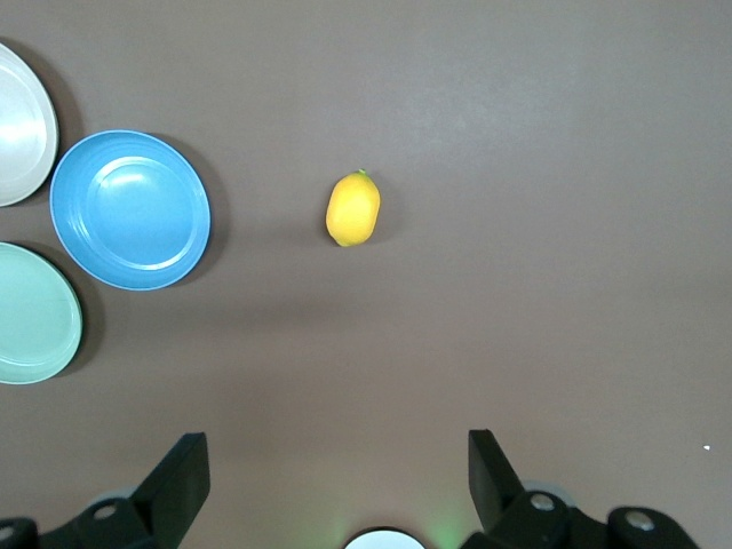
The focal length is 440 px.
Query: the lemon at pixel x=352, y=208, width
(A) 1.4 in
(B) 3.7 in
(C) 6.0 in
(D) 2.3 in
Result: D
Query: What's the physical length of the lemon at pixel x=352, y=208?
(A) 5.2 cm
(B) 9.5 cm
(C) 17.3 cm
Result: B
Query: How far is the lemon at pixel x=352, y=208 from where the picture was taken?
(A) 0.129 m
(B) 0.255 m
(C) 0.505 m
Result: C
